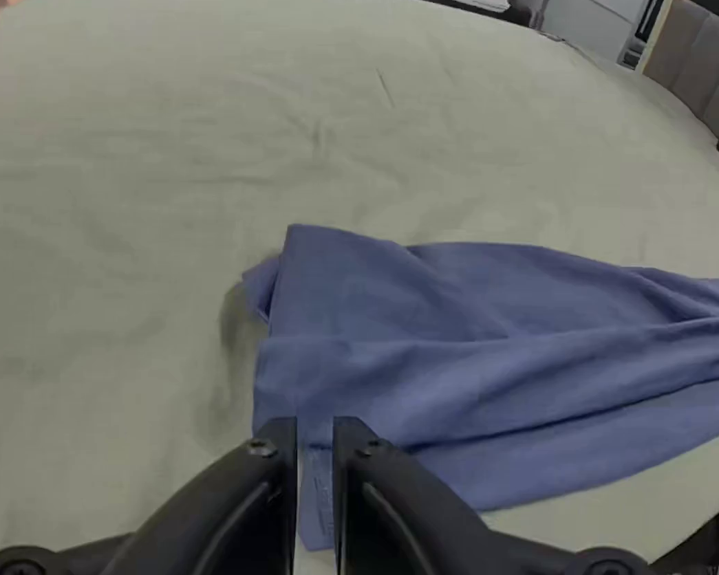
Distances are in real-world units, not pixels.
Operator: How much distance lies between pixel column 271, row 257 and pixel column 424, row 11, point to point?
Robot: 32.9 in
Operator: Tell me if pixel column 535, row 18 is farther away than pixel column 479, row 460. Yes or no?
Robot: Yes
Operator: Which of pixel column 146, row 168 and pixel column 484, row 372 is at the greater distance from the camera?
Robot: Pixel column 146, row 168
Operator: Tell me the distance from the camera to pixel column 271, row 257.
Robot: 8.9 in
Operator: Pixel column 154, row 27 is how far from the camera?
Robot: 17.7 in
